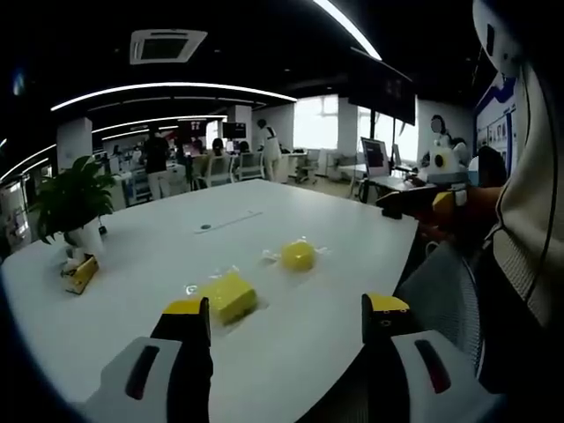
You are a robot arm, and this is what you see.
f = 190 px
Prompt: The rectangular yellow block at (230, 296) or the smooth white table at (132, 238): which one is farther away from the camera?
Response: It would be the smooth white table.

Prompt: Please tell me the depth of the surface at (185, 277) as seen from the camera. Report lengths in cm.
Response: The camera is 37.4 cm from the surface at (185, 277).

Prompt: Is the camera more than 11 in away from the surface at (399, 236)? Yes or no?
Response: yes

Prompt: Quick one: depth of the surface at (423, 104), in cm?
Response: 301.7 cm from the camera.

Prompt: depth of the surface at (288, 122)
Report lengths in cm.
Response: 567.6 cm or so.

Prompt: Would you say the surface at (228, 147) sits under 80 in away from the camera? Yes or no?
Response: no

